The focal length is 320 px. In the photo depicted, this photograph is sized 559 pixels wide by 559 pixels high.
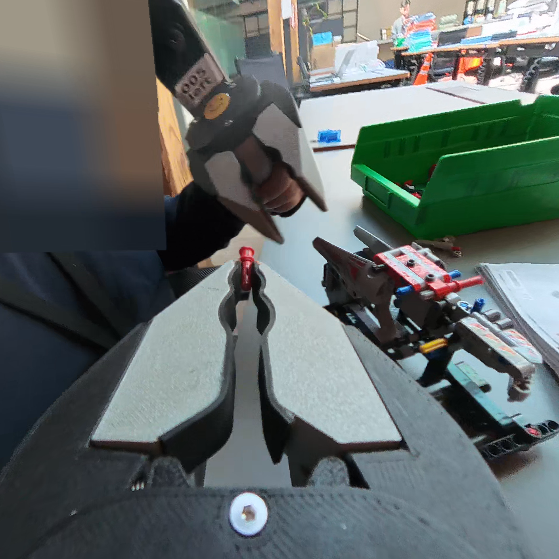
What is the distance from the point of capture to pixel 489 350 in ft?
0.592

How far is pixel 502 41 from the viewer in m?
3.407

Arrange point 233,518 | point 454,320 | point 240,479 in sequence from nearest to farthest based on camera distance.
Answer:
point 233,518, point 240,479, point 454,320

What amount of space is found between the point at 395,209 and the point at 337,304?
201 mm

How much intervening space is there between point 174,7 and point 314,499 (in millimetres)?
270

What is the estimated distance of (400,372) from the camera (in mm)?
83

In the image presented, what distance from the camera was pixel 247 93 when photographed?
257 millimetres

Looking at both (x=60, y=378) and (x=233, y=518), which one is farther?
(x=60, y=378)

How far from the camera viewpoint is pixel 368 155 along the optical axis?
1.758ft

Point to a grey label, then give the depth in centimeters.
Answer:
(196, 87), 26.3 centimeters

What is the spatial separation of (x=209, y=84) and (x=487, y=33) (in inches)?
218.66

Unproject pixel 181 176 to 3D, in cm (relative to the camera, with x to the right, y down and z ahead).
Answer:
(-33.6, -34.3, 105.7)

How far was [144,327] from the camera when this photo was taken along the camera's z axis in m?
0.090

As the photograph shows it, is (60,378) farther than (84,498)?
Yes

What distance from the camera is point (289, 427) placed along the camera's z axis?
0.067 meters

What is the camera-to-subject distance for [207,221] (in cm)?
36.9

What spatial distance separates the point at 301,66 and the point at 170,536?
6.176 m

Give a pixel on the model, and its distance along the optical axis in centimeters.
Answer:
(443, 309), 21.6 centimeters

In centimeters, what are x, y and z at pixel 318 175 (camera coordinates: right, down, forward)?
(2.3, -6.6, 21.1)
